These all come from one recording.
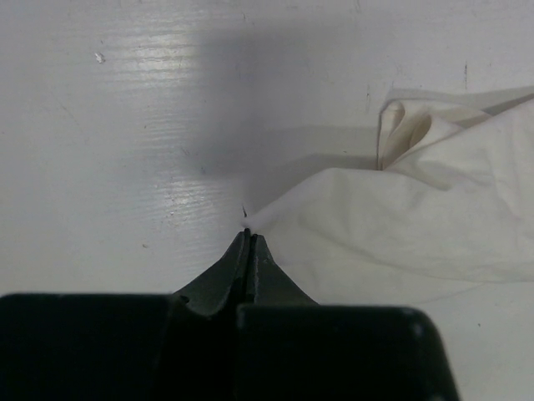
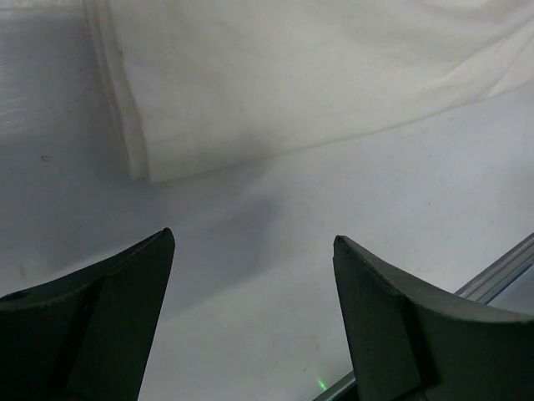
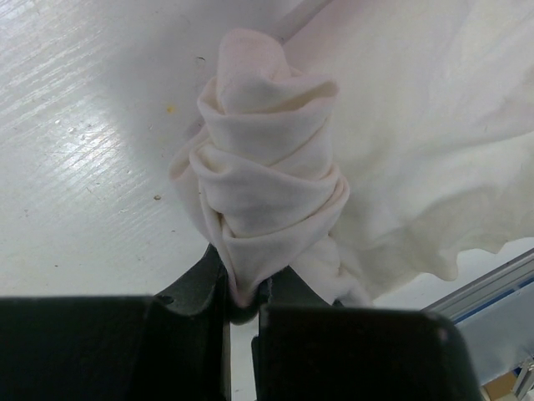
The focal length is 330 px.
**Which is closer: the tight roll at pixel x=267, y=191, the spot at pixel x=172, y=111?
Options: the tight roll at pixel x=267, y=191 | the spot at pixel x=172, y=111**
the tight roll at pixel x=267, y=191

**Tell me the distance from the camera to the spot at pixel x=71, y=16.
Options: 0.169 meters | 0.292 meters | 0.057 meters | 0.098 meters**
0.098 meters

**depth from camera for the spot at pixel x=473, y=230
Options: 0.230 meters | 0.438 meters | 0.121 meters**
0.230 meters

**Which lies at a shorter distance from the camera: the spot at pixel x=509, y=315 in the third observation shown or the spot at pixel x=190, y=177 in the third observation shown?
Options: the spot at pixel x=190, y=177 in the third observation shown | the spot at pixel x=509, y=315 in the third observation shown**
the spot at pixel x=190, y=177 in the third observation shown

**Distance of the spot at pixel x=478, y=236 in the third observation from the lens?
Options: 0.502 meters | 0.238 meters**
0.238 meters

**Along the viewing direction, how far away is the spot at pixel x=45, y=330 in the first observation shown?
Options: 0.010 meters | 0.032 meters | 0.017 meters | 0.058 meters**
0.032 meters

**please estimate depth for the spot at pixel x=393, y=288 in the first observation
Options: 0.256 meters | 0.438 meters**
0.256 meters

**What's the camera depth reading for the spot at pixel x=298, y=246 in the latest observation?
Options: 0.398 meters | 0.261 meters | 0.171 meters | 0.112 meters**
0.112 meters

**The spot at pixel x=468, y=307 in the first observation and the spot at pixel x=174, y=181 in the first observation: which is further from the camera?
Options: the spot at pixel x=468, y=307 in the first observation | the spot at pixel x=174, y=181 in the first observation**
the spot at pixel x=468, y=307 in the first observation

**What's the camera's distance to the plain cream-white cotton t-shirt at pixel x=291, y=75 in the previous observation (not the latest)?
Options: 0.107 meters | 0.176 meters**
0.176 meters

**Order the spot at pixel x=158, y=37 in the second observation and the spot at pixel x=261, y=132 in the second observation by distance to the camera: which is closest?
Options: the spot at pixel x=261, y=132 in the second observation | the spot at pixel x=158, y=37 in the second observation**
the spot at pixel x=158, y=37 in the second observation

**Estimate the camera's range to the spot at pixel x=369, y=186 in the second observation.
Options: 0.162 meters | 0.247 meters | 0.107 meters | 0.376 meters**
0.247 meters

